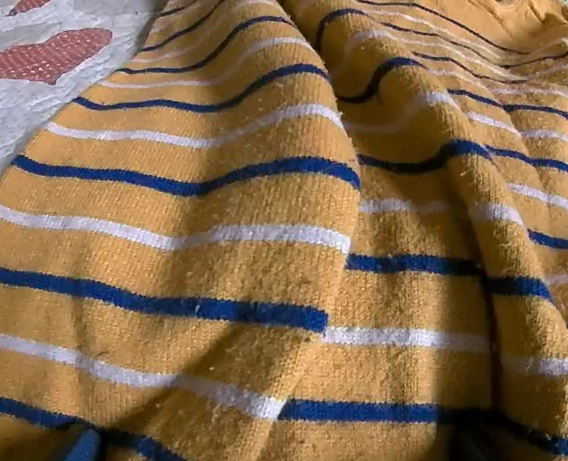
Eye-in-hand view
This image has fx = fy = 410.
> need distance the mustard-yellow knitted sweater seen at (347,233) to point (553,460)
8.0 centimetres
> Please report the distance between the lens and the mustard-yellow knitted sweater seen at (347,233).
10.6 centimetres
> Who's farther from the camera here, point (553,460) or point (173,7)?
point (173,7)
> what is distance between point (330,288) and point (173,7)
23.0 centimetres
> Estimate how far from the lens point (120,13) is.
27.3 centimetres
